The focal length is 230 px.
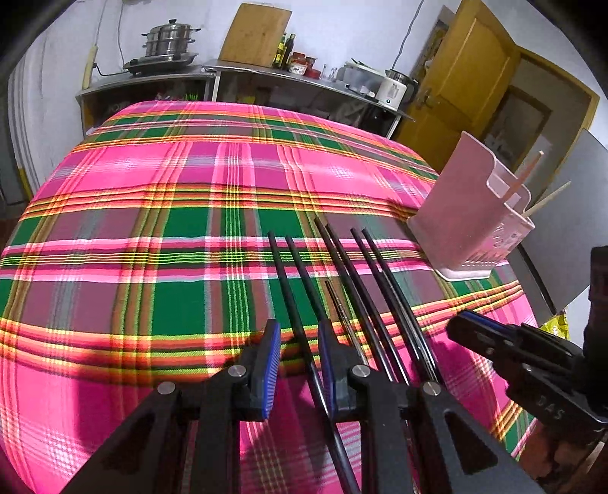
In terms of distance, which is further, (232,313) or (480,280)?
(480,280)

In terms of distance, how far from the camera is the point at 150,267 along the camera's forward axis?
13.8 cm

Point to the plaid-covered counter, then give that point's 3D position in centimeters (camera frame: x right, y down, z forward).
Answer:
[152,228], at (-11.8, -3.0, 15.6)

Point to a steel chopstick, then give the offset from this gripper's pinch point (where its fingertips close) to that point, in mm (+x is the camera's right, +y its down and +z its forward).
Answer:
(336,304), offset (26, -7, 36)

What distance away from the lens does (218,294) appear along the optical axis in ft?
0.473

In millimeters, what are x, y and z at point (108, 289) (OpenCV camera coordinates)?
(-130, 16, 117)

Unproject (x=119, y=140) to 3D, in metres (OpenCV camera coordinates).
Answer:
(-0.256, -0.177, 0.218)

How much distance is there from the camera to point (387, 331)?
161 mm

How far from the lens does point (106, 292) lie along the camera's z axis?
0.377ft

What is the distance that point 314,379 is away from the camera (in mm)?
128

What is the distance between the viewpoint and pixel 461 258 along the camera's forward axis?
0.208 metres

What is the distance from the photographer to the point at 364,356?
0.479 feet

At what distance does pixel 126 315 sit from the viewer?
113mm

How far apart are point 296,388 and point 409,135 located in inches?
65.33

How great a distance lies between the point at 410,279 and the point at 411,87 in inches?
53.62

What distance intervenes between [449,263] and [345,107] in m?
1.506

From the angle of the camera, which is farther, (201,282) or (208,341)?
(201,282)

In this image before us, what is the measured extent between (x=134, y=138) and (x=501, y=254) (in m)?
0.524
